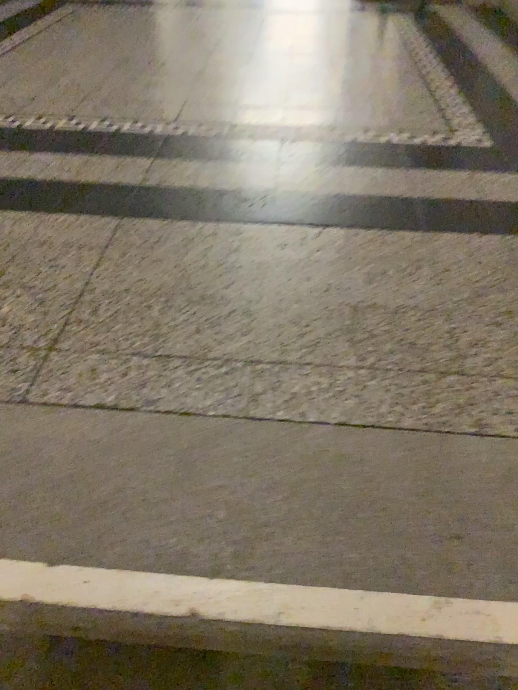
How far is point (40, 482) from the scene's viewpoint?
2.89 feet

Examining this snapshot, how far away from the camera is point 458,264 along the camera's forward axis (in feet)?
4.61

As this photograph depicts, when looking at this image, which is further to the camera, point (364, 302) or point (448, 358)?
point (364, 302)

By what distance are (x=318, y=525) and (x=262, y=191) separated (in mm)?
1122

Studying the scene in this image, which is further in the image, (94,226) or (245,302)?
(94,226)

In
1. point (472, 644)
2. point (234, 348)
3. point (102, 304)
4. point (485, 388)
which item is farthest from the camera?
point (102, 304)

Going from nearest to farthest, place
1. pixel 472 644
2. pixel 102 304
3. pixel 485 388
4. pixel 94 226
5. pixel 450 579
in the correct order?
1. pixel 472 644
2. pixel 450 579
3. pixel 485 388
4. pixel 102 304
5. pixel 94 226

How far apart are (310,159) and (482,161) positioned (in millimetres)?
572

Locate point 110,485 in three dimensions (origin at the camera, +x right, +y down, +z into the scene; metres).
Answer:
(-0.22, 0.22, 0.87)

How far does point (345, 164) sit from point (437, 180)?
0.30 m

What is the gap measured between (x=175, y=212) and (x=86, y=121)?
0.87 metres

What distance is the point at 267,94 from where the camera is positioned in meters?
2.47

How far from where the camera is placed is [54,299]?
1.28 m

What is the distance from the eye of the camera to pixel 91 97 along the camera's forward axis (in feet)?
7.98

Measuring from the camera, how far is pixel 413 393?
1.04 metres

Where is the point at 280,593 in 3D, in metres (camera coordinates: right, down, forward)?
(0.03, 0.33, 0.74)

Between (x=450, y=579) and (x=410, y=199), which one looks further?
(x=410, y=199)

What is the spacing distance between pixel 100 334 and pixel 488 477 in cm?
77

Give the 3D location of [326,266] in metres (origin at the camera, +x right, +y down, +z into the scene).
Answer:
(0.17, -0.17, 1.39)

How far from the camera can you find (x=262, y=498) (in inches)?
34.3

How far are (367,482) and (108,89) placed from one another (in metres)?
2.25

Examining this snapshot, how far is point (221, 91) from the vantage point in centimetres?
249

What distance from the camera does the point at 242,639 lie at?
75 centimetres
